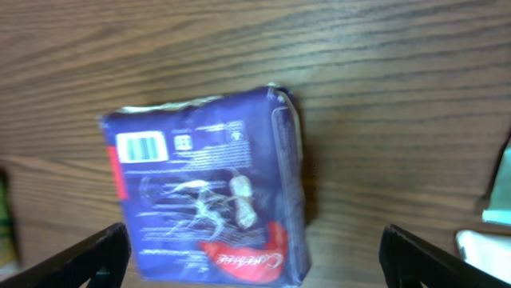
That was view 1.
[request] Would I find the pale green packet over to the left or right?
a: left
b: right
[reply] b
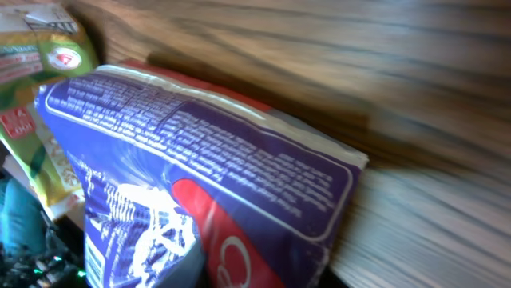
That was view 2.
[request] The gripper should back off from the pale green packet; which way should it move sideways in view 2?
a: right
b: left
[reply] a
